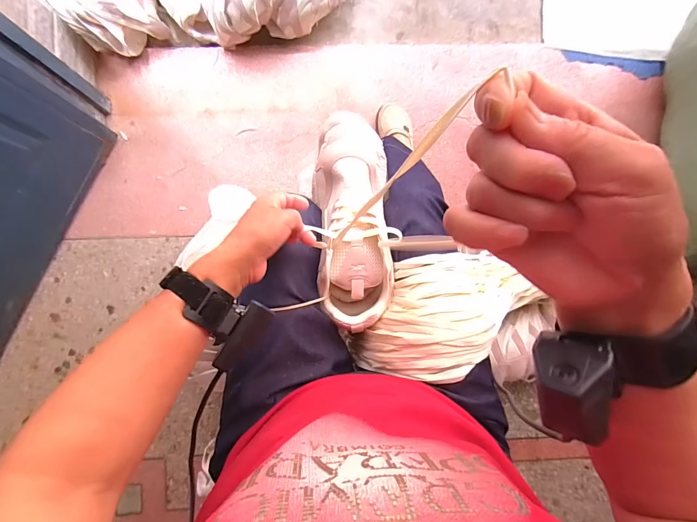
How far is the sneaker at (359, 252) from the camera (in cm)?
47.5
